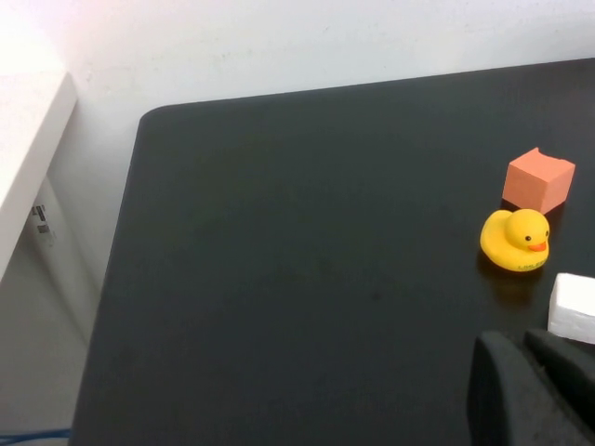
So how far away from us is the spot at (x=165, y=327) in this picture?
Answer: Close to 41.8 cm.
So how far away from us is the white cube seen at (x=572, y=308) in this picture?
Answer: Close to 37.3 cm.
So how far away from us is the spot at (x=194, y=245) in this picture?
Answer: Close to 48.9 cm.
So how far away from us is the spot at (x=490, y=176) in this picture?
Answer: Close to 53.8 cm.
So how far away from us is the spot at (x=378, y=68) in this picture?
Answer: Close to 71.0 cm.
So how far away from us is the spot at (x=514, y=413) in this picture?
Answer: Close to 8.3 cm.
